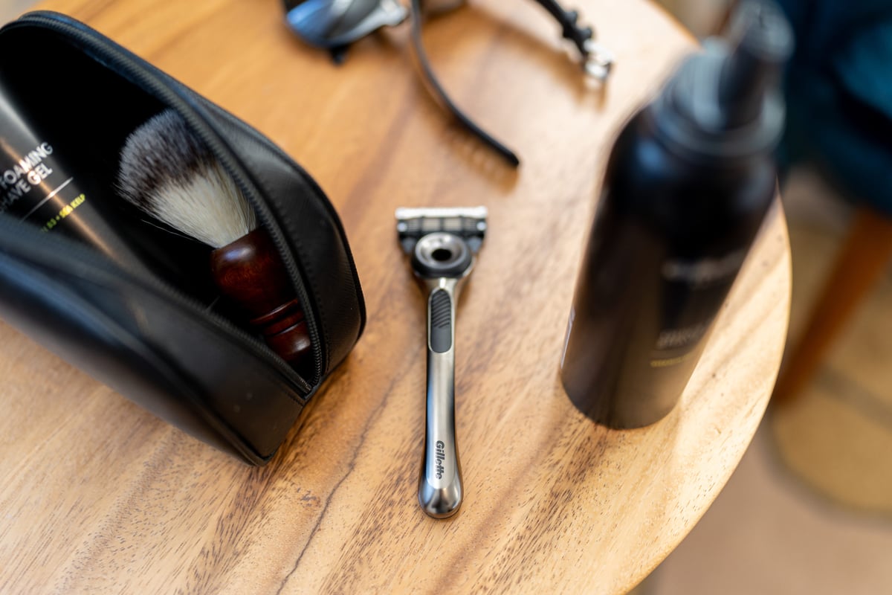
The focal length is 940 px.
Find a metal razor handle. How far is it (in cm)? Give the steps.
Location: (440, 405)
Endpoints: (440, 518), (441, 278)
Size in pixels = √((441 − 440)² + (518 − 278)²) = 240 px
True size ≈ 9.6 cm
Depth = focal length × true size / size in pixels = 940 × 9.6 / 240 = 37.6 cm
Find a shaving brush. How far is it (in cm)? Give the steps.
Location: (215, 224)
Endpoints: (140, 126), (308, 350)
Size in pixels = √((308 − 140)² + (350 − 126)²) = 280 px
True size ≈ 11.3 cm
Depth = focal length × true size / size in pixels = 940 × 11.3 / 280 = 37.9 cm
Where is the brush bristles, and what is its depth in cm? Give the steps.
Location: (183, 183)
Endpoints: (131, 134), (240, 236)
Size in pixels = √((240 − 131)² + (236 − 134)²) = 149 px
True size ≈ 6.0 cm
Depth = focal length × true size / size in pixels = 940 × 6.0 / 149 = 37.9 cm
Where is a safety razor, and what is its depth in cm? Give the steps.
Location: (441, 289)
Endpoints: (438, 517), (441, 209)
Size in pixels = √((441 − 438)² + (517 − 209)²) = 308 px
True size ≈ 13.6 cm
Depth = focal length × true size / size in pixels = 940 × 13.6 / 308 = 41.5 cm
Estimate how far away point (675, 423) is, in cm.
39.7
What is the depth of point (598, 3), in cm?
55.2
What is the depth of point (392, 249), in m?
0.449
